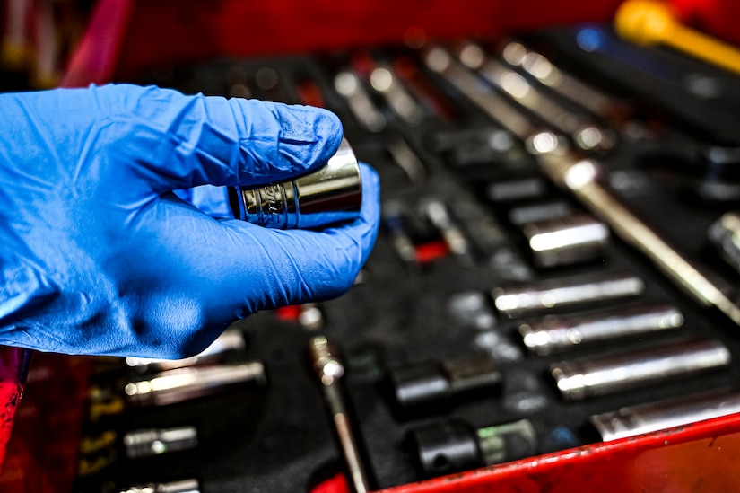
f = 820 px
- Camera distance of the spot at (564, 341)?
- 337 millimetres
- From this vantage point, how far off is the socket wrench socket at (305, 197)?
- 253 millimetres
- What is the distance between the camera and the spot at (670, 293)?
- 372 millimetres
